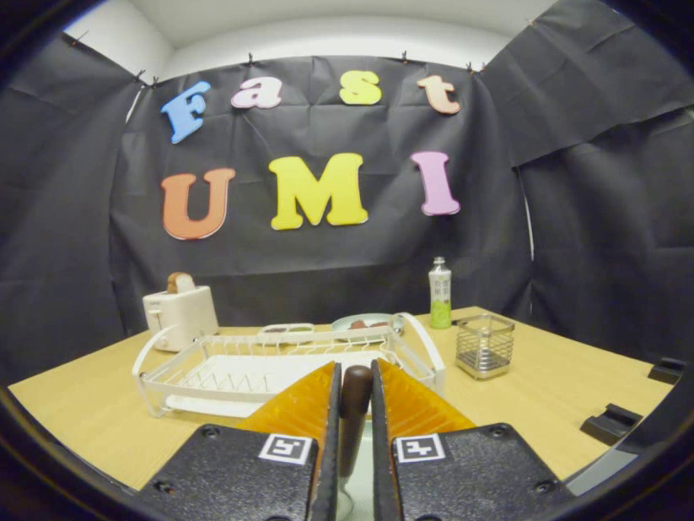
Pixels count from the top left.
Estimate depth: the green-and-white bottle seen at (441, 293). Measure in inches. 27.4 inches.
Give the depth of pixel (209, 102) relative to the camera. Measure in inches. The depth is 34.6 inches.
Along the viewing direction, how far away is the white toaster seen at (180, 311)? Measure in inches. Approximately 21.8 inches.
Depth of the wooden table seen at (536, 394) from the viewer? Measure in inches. It's about 11.1 inches away.
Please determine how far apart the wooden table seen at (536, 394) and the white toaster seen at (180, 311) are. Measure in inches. About 29.2 inches apart.
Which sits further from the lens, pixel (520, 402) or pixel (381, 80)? My answer is pixel (381, 80).
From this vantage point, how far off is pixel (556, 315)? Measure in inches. It's 31.7 inches away.
